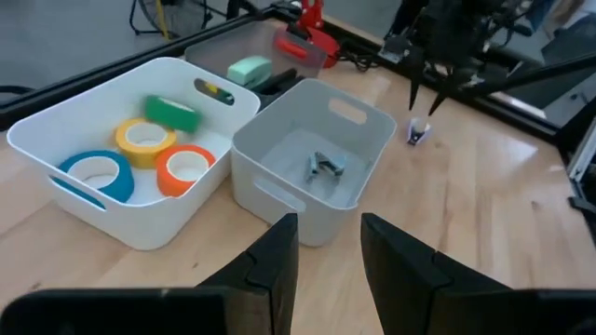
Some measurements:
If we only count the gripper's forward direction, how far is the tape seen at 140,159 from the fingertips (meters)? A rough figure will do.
Close to 0.21 m.
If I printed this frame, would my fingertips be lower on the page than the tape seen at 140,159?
Yes.
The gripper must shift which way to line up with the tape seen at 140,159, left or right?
Left!
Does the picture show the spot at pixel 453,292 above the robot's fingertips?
No.
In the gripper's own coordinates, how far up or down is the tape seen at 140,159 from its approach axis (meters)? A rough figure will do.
Move the gripper 0.04 m down.
